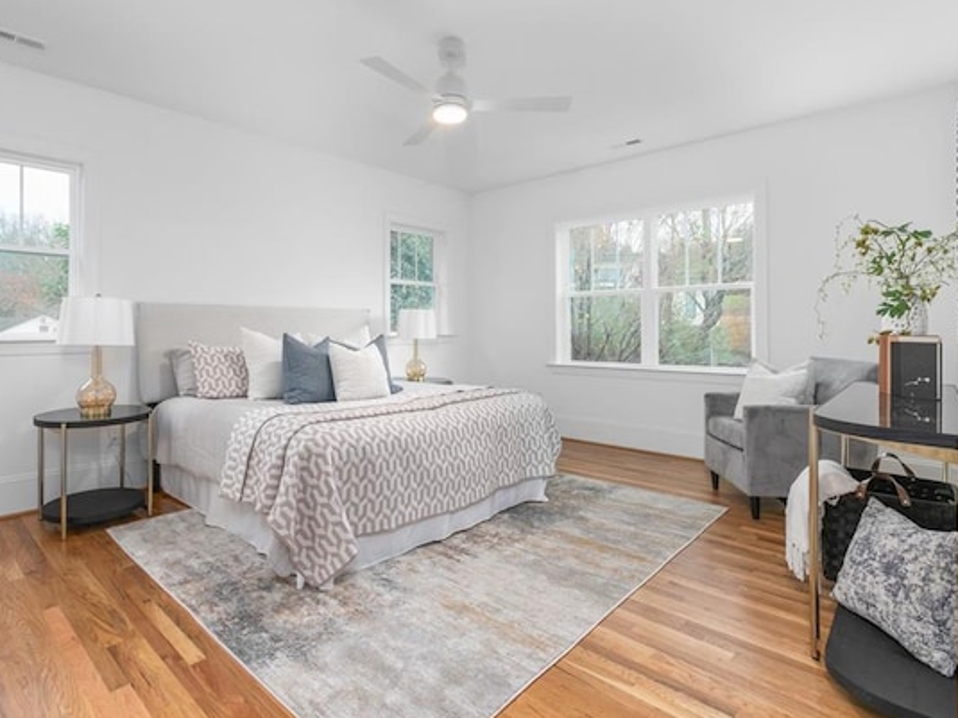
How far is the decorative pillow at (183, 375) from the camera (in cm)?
366.0
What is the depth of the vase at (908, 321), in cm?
201.0
